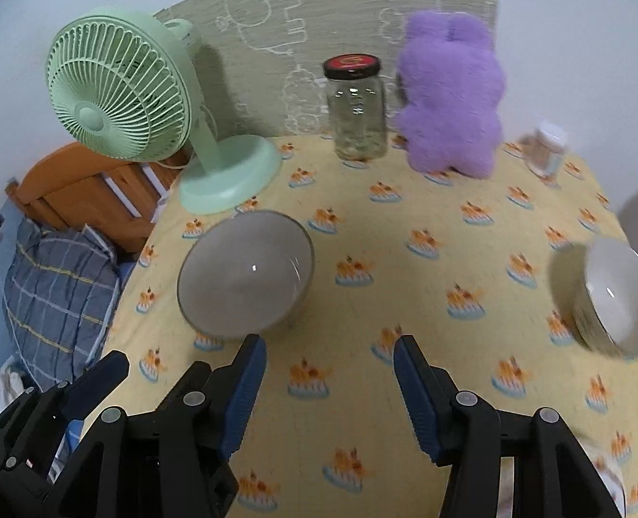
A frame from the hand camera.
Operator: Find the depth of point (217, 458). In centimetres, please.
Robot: 6.2 cm
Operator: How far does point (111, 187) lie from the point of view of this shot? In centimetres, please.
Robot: 62.2 cm
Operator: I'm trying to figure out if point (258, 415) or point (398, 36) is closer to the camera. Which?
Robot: point (258, 415)
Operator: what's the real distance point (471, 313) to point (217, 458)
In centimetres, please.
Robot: 25.3 cm
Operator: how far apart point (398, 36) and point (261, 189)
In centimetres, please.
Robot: 29.0 cm
